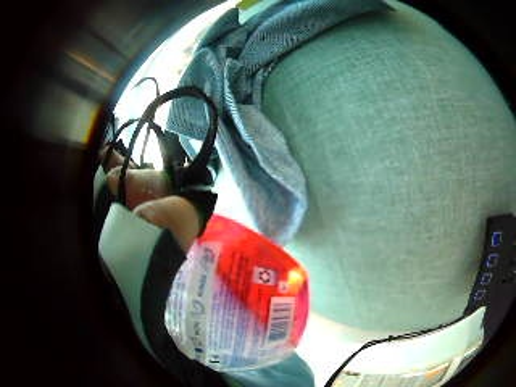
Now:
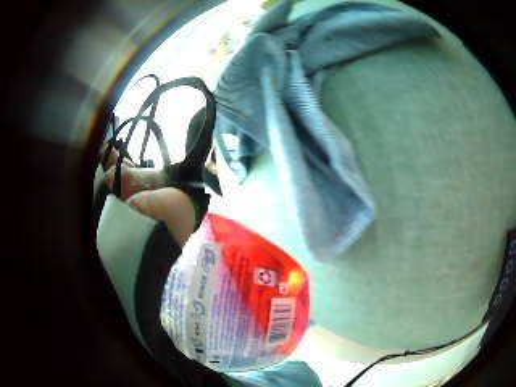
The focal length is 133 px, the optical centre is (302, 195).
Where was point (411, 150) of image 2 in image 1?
[345, 136]
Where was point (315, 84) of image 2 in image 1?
[255, 84]
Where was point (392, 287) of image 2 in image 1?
[351, 271]
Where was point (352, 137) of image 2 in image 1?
[288, 132]
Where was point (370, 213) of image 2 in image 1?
[302, 203]
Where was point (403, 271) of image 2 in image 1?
[357, 256]
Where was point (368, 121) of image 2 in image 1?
[301, 113]
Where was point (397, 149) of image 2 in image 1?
[330, 136]
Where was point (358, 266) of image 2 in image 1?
[315, 251]
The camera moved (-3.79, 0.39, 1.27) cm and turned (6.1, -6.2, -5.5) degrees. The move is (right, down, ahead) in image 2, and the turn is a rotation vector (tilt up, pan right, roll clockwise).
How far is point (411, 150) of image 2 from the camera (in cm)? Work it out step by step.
Match in image 1: (345, 136)
Lens distortion: too large to triangulate
Estimated depth: about 7.2 cm
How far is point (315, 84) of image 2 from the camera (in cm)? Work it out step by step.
Match in image 1: (255, 84)
Lens distortion: too large to triangulate
Estimated depth: about 9.6 cm
